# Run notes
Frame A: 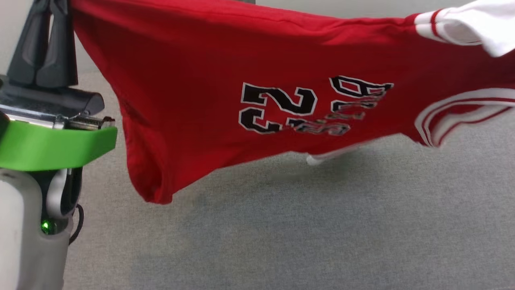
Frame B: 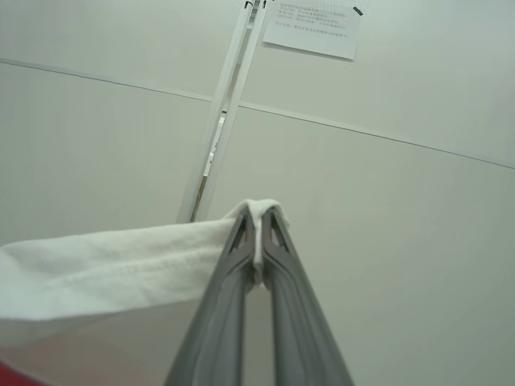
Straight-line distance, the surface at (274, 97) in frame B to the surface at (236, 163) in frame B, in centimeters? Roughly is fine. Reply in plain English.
27 cm or so.

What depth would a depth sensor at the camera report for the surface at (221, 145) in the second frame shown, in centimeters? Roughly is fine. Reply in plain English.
About 84 cm from the camera.

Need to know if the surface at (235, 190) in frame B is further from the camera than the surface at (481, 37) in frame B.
Nope

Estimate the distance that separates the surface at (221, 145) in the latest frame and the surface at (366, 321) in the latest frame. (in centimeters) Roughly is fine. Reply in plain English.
Just about 66 cm.

